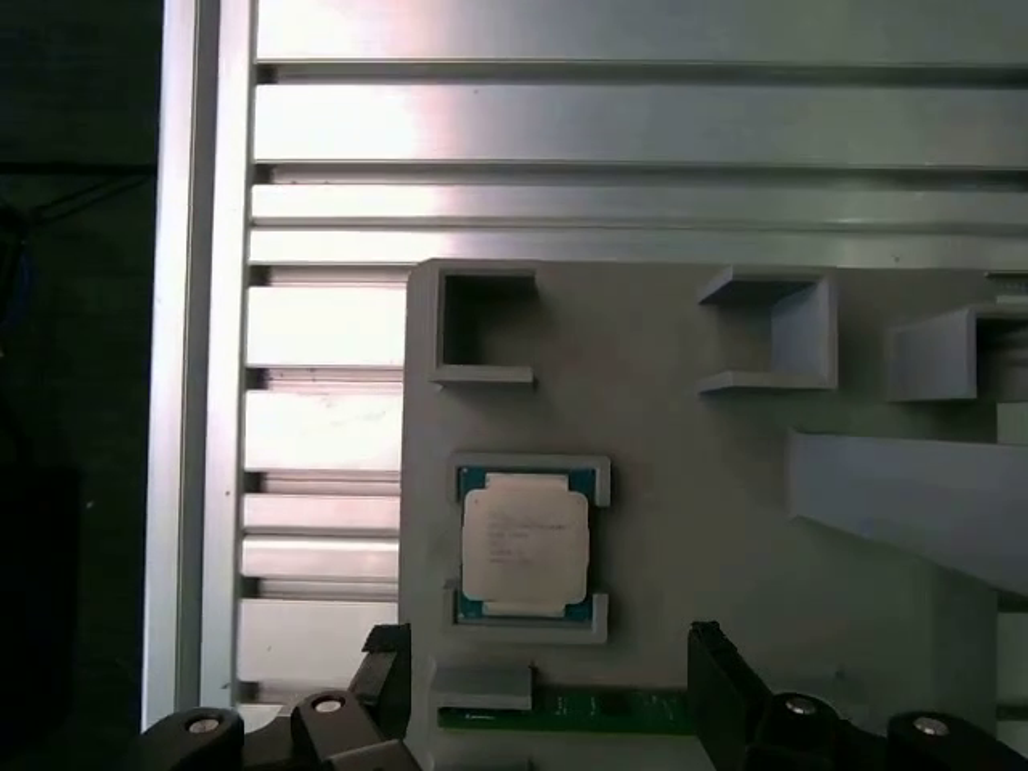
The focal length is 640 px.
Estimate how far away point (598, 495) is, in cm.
22.1
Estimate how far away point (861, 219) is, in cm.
24.2
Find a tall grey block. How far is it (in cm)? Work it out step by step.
Position in the image: (966, 352)
Opposite edges: (957, 309), (957, 399)
Size in the image = 399 − 309 = 90 px
Actual size ≈ 2.8 cm
Distance from the camera = focal length × actual size ÷ size in the image = 640 × 2.8 ÷ 90 = 19.9 cm
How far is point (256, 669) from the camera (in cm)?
24.1
